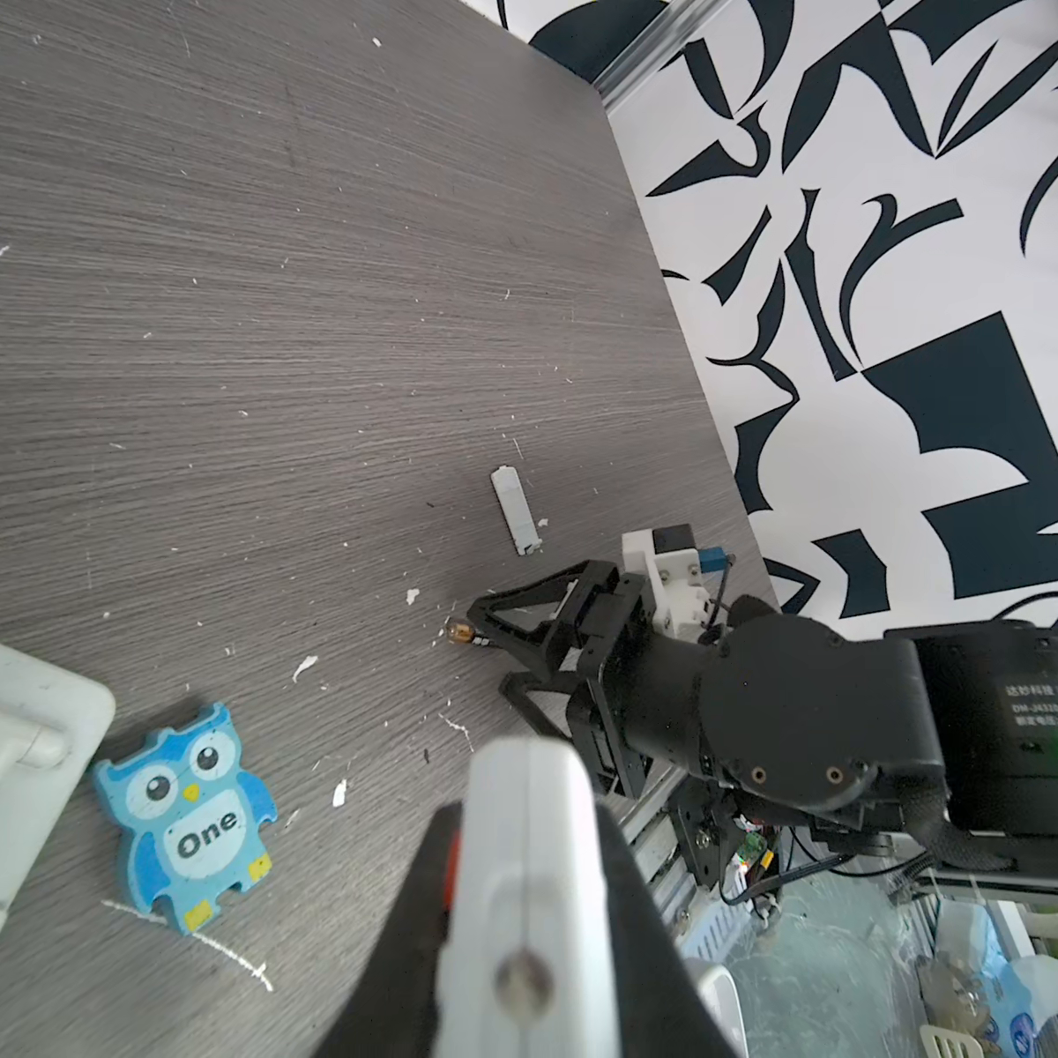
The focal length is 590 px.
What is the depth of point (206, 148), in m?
0.340
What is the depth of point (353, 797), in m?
0.296
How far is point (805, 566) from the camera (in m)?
0.765
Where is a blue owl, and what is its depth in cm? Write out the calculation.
Location: (182, 799)
Opposite edges: (147, 742), (223, 891)
Span in pixels = √((223 − 147)² + (891 − 742)²) = 167 px
Real span ≈ 6.2 cm
Depth = focal length × real span ÷ span in pixels = 590 × 6.2 ÷ 167 = 21.9 cm
